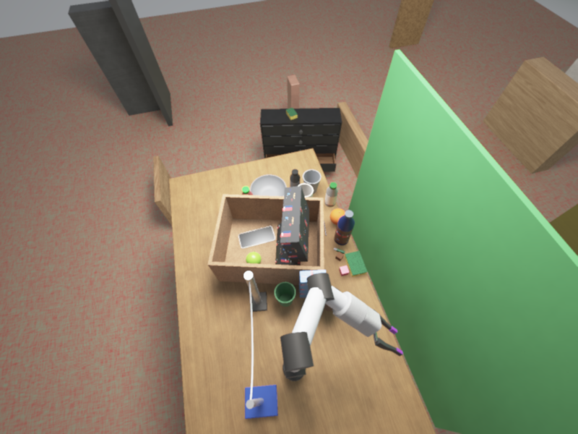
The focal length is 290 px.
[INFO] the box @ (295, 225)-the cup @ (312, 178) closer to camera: The box
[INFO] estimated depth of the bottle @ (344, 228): 1.091 m
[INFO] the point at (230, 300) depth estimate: 1.097 m
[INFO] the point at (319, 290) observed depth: 0.688 m
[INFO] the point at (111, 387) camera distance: 1.730 m
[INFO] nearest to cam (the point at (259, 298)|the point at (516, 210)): The point at (516, 210)
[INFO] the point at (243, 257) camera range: 1.184 m
